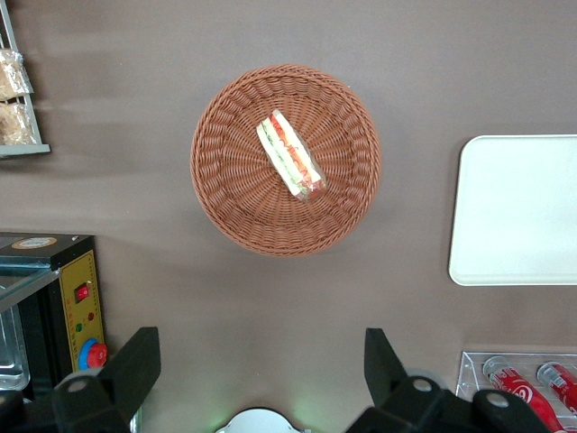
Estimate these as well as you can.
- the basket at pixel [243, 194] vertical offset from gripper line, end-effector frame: 1 in up
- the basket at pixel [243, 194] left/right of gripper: Left
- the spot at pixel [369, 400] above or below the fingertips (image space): Below
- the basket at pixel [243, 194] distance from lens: 23 in
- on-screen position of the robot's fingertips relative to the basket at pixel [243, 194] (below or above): Below
